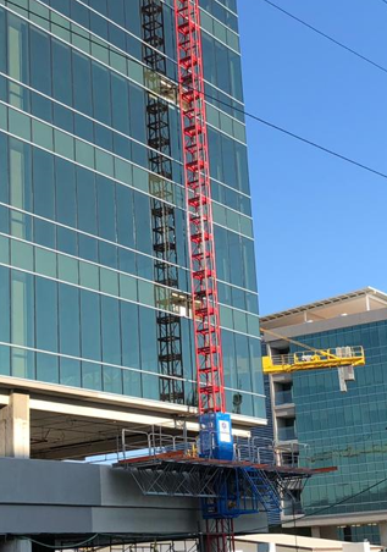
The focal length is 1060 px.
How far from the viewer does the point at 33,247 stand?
123 ft

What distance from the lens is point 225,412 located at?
45859 millimetres

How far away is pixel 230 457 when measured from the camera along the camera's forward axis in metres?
43.4

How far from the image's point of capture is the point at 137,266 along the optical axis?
4327 centimetres

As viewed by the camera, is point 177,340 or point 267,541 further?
point 267,541

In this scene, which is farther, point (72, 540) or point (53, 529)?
point (72, 540)

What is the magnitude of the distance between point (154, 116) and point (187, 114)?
7.83 ft

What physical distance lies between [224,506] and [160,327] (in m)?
7.68

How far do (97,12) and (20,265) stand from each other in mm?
12699

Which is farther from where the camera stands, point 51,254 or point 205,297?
point 205,297

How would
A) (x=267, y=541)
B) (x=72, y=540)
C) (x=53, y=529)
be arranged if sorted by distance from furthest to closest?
(x=267, y=541), (x=72, y=540), (x=53, y=529)

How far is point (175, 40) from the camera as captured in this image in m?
48.3

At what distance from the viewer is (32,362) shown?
36.6m

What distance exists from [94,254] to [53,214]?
9.08ft

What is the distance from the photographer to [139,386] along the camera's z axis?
139 ft

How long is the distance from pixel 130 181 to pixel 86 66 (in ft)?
16.8

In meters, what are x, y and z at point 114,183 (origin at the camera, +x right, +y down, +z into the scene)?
(-3.22, -3.74, 42.71)

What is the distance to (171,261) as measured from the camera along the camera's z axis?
45.2 metres

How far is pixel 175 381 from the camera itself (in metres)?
44.5

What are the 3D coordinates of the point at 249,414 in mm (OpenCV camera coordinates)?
(2505, 6197, 48233)

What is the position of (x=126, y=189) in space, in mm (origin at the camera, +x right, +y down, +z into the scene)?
(-2768, -3547, 43463)

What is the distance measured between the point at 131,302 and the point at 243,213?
11084mm

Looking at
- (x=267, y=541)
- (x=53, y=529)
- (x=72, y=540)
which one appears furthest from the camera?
(x=267, y=541)
